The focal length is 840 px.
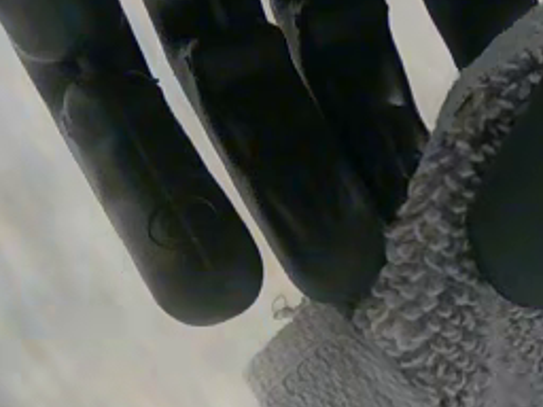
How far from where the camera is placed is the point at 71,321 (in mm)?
637

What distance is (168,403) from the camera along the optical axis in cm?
62.2

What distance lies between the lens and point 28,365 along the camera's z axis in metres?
0.639

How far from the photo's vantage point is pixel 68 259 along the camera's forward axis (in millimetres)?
640

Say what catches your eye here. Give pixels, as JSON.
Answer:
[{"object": "towel", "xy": [471, 369]}]

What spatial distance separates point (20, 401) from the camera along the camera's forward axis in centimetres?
63.8
